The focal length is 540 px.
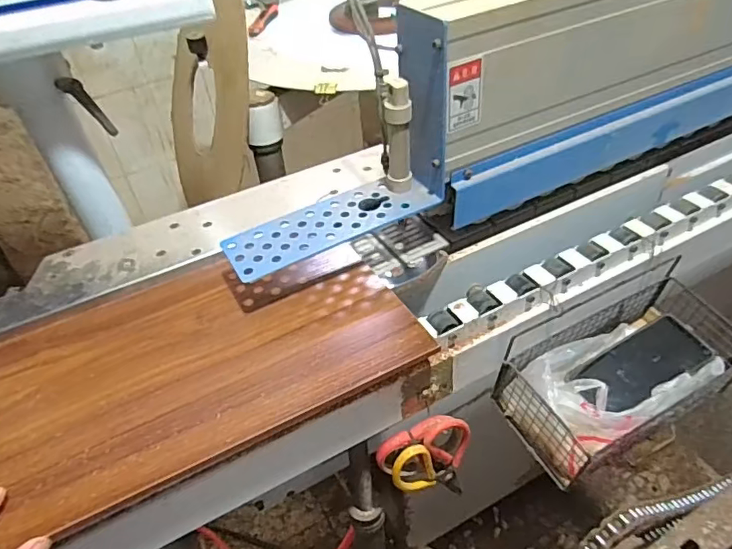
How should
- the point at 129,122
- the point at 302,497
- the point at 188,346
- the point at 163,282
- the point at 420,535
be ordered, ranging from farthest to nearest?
the point at 129,122
the point at 302,497
the point at 420,535
the point at 163,282
the point at 188,346

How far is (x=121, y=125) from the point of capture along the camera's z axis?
6.687ft

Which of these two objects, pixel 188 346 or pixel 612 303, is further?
pixel 612 303

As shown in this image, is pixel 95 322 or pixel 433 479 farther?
pixel 433 479

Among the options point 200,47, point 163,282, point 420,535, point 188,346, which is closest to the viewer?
point 188,346

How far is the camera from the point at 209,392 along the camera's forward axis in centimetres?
47.8

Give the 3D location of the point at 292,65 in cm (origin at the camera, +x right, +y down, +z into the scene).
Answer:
(-15.0, -42.6, 113.0)

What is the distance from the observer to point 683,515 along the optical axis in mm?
672

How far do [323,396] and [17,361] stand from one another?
1.012 feet

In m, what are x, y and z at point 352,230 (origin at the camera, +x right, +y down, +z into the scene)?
(-0.014, -0.044, 0.558)

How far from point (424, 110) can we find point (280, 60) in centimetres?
70.2

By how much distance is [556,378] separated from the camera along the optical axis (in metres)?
0.657

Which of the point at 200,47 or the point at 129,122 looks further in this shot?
the point at 129,122

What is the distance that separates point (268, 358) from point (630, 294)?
17.28 inches

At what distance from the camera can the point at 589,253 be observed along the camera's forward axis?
0.603m

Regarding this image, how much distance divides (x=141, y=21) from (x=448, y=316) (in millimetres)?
437

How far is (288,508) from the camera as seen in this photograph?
134.6cm

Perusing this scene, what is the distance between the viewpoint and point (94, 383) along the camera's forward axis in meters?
0.494

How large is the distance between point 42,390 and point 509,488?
982 mm

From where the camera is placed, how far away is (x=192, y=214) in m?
0.671

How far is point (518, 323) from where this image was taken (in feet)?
1.862

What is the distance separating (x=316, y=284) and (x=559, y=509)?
1.057 meters

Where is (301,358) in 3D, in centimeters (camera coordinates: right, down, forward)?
(-6.0, 7.9, 49.7)
